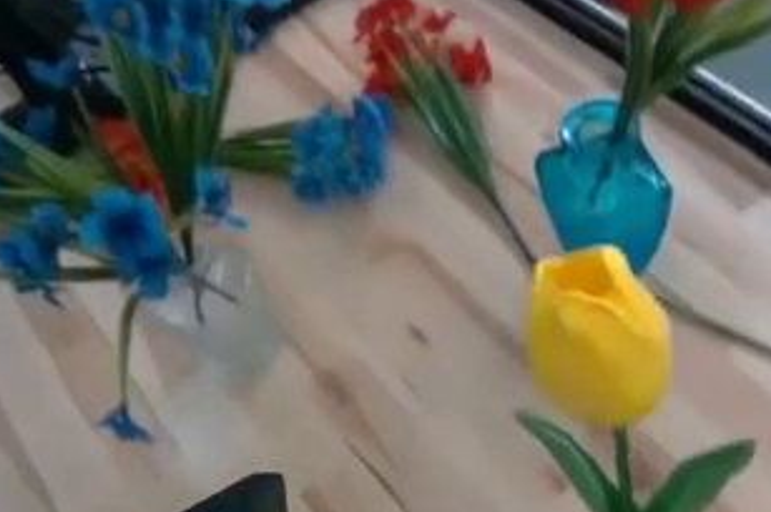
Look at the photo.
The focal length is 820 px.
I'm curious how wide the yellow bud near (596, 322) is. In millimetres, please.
roughly 31 millimetres
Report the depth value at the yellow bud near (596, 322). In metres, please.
roughly 0.171 metres
